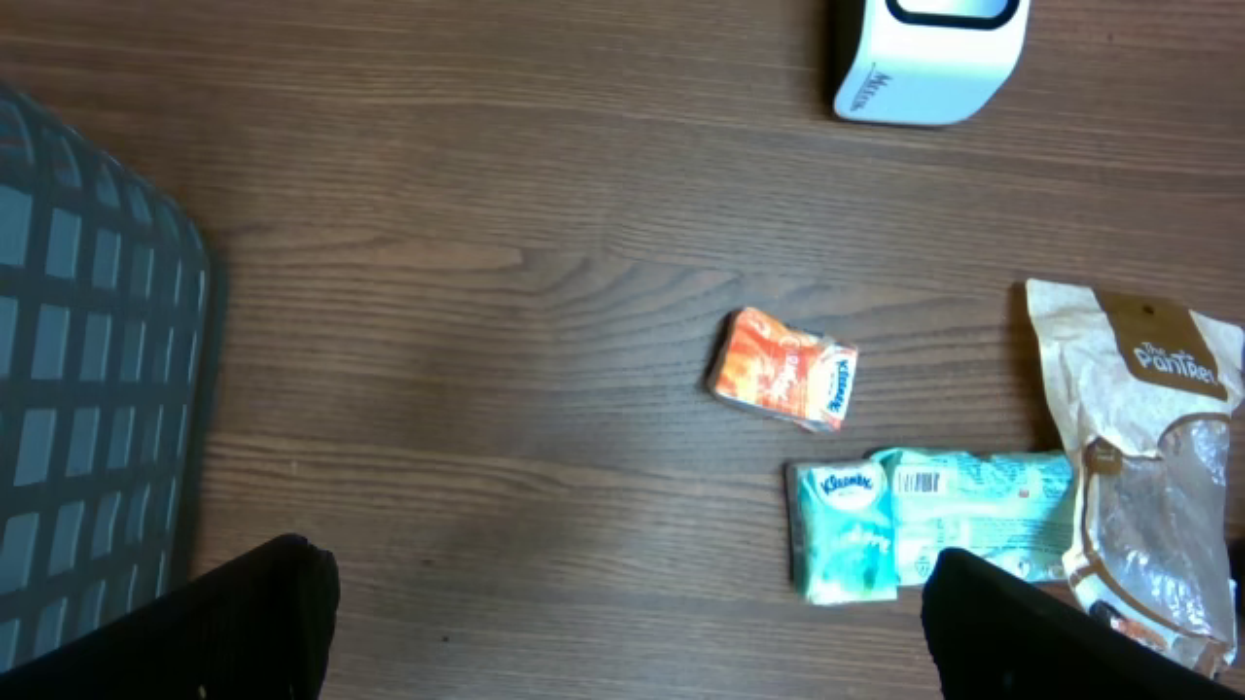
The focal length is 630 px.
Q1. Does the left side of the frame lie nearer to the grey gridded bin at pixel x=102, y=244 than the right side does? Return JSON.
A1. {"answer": "yes"}

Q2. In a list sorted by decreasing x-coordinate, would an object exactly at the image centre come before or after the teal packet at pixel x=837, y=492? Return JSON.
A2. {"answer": "after"}

